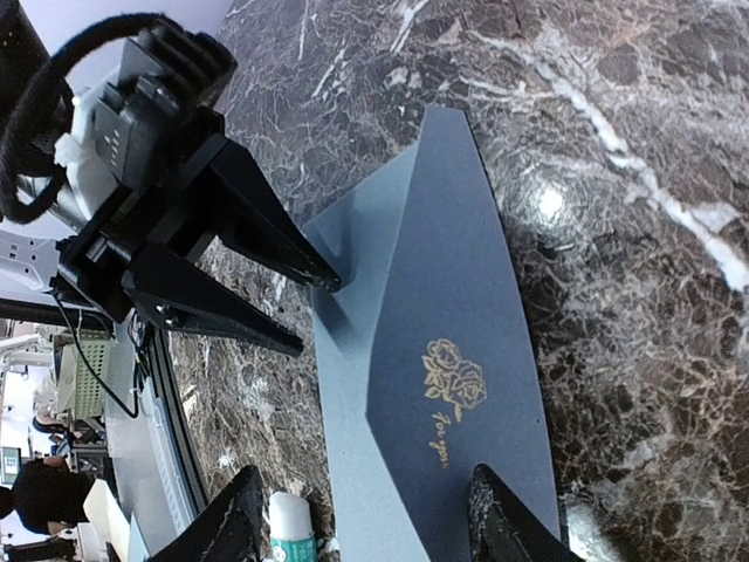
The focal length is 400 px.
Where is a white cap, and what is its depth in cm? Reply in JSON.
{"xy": [289, 509], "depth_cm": 17.6}
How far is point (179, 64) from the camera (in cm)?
8.0
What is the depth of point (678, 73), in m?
0.087
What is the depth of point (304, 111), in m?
0.247
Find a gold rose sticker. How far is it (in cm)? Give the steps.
Location: (457, 381)
Opposite edges: (433, 399), (467, 360)
Size in pixels = √((467 − 433)² + (399 − 360)²) = 52 px
Real size ≈ 1.5 cm
Depth = focal length × real size ÷ size in pixels = 400 × 1.5 ÷ 52 = 11.5 cm
